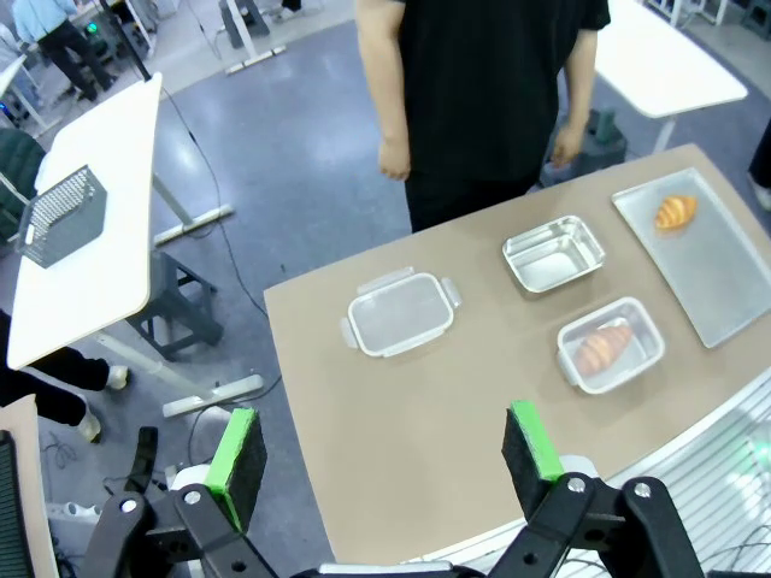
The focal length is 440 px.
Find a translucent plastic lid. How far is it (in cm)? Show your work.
Pixel: (402, 310)
Endpoints: (345, 334), (454, 289)
Span in the image = √((454 - 345)² + (334 - 289)²) = 118 px
Actual span ≈ 22.7 cm
Depth = focal length · actual span / span in the image = 440 · 22.7 / 118 = 84.6 cm
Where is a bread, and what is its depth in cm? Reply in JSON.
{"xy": [600, 349], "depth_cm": 71.2}
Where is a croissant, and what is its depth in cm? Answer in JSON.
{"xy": [678, 210], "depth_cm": 80.7}
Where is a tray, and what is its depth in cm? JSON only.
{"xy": [716, 273], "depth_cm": 77.2}
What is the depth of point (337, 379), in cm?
79.3
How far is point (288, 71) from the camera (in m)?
2.810
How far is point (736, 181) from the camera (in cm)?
186.6
